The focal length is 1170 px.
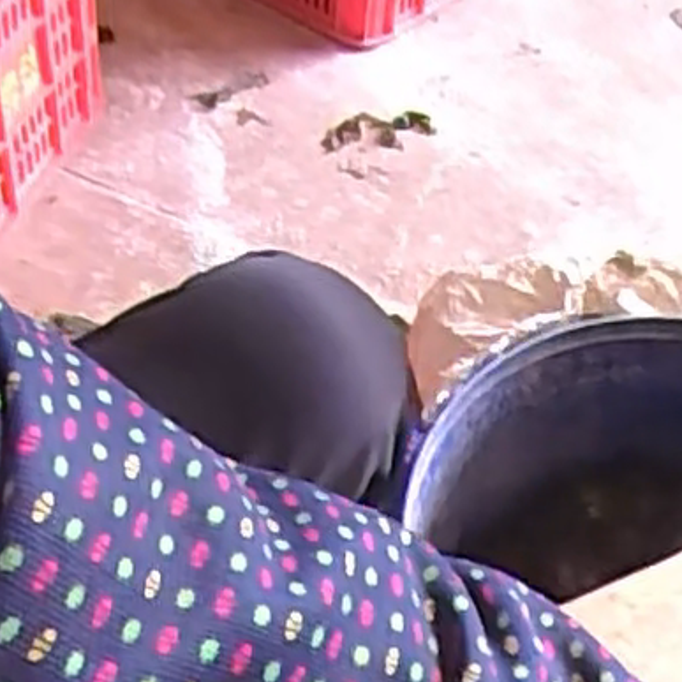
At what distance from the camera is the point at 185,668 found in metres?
0.249

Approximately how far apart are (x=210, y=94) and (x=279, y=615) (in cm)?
115.1

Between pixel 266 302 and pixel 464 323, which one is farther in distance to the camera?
pixel 464 323

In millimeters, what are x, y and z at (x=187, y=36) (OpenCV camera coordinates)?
(-194, -384, 1457)

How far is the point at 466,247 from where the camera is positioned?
48.57 inches

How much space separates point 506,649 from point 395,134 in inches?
41.57

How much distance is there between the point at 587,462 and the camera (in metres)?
0.713

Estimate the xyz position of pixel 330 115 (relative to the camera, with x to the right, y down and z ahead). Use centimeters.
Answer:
(-1.3, -25.9, 132.6)

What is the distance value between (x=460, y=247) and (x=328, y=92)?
281 mm

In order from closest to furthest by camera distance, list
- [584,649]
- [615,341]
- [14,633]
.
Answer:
[14,633] → [584,649] → [615,341]

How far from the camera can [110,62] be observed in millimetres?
1369

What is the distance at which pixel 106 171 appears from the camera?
1.249 metres

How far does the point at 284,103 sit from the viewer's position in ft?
4.396

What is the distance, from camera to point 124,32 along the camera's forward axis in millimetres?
1481

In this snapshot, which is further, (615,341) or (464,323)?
(464,323)

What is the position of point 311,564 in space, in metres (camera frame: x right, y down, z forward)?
(-0.007, 0.053, 0.286)

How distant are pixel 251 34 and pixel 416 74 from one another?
0.221m

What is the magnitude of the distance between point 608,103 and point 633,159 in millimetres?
130

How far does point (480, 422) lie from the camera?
63.3 cm

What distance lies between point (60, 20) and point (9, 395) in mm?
990

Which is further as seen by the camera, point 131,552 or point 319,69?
point 319,69

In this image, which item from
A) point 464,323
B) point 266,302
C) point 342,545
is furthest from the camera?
point 464,323

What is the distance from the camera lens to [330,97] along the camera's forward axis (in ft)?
4.476
